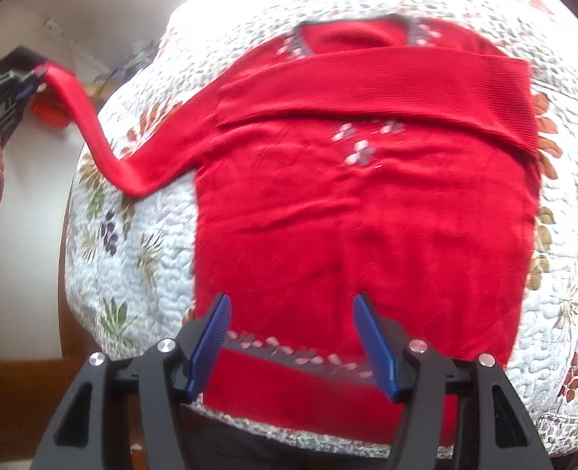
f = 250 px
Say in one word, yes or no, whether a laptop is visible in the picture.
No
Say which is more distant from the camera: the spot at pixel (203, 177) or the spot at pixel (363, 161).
The spot at pixel (203, 177).
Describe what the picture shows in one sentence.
A red long-sleeved garment is spread out on a white quilted cover with a leaf and flower print, with one sleeve lifted at the upper left and two dark gripper fingers at the bottom.
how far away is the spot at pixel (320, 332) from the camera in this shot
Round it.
10 inches.
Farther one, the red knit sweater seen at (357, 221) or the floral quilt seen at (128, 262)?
The floral quilt.
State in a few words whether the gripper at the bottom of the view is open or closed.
The gripper is open.
